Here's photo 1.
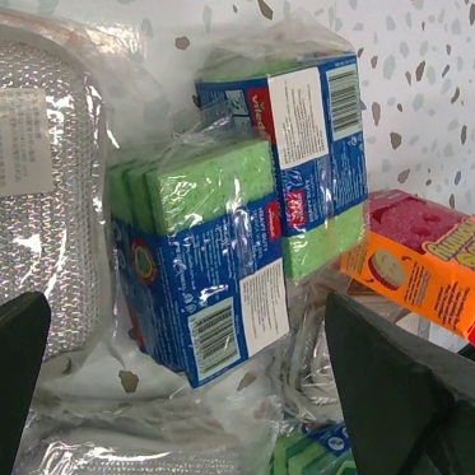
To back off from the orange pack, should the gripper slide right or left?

left

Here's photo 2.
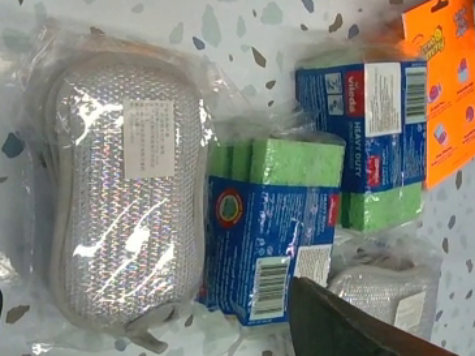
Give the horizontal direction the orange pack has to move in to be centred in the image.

left

